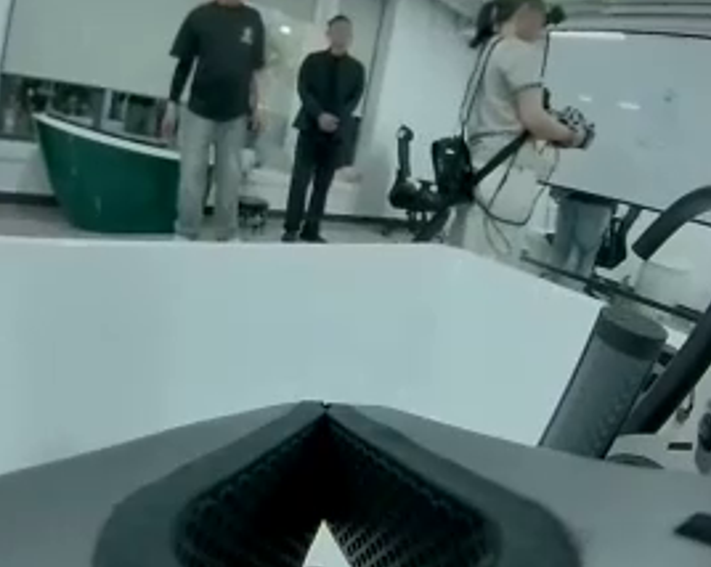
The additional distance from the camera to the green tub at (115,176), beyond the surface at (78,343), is 145.6 centimetres.
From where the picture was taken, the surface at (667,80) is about 152.2 centimetres away.
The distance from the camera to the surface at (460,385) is 119.7 centimetres.
